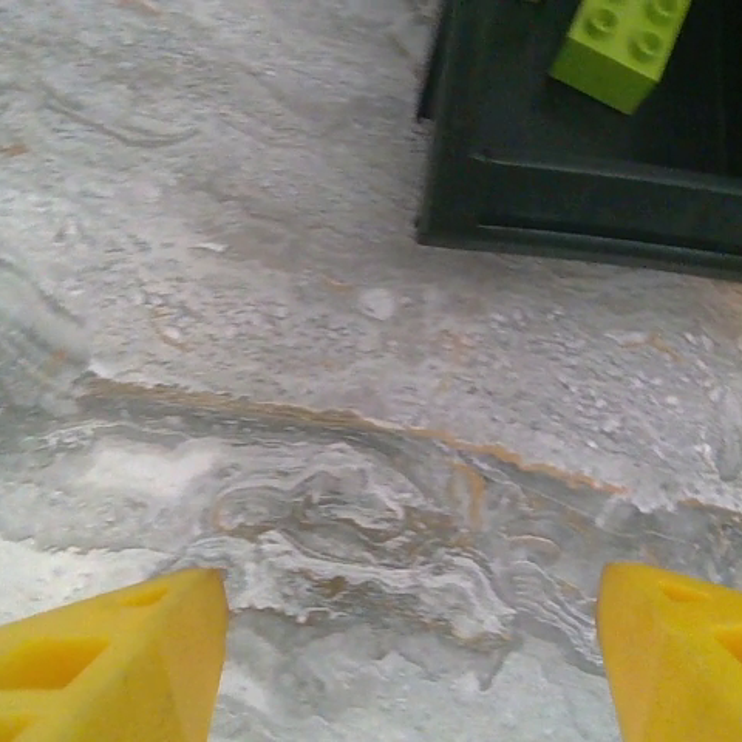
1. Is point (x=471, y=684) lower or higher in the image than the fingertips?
lower
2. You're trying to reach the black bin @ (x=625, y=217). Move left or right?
right
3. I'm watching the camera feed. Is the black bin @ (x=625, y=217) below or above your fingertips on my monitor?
above
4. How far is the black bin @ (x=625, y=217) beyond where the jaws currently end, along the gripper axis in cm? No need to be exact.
10 centimeters
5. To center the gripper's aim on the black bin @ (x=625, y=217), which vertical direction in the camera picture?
up
